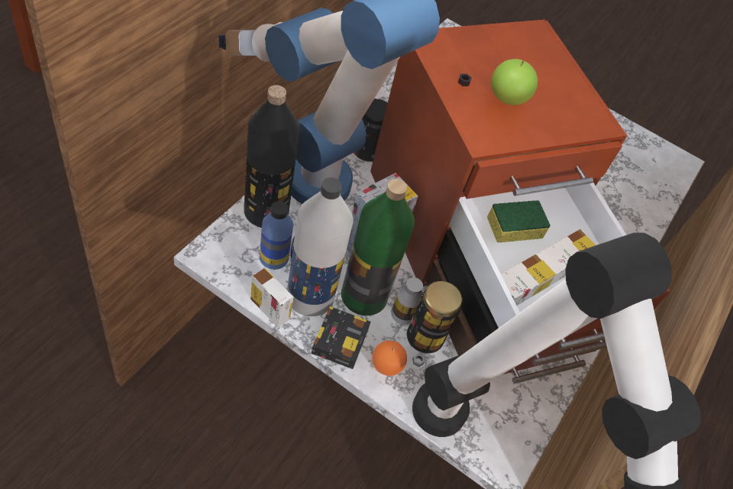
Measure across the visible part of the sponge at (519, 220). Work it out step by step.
Real span ≈ 9.8 cm
Opposite edges: (489, 223), (547, 218)
Span in pixels = √((547 - 489)² + (223 - 218)²) = 58 px
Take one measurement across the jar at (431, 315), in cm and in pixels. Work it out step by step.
Real span ≈ 6.6 cm
Opposite edges: (416, 308), (451, 325)
Span in pixels = √((451 - 416)² + (325 - 308)²) = 39 px
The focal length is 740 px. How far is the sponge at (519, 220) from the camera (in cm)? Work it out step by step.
Distance from the camera = focal length · real span / span in pixels = 740 · 9.8 / 58 = 125.0 cm
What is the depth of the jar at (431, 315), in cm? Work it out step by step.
Distance from the camera = focal length · real span / span in pixels = 740 · 6.6 / 39 = 125.2 cm
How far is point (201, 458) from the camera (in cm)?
198.8
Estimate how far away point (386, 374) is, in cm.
125.6
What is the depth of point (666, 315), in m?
1.321
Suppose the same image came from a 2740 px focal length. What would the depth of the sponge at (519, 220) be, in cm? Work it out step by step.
Distance from the camera = focal length · real span / span in pixels = 2740 · 9.8 / 58 = 463.0 cm
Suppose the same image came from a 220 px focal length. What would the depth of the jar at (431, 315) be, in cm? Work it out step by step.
Distance from the camera = focal length · real span / span in pixels = 220 · 6.6 / 39 = 37.2 cm
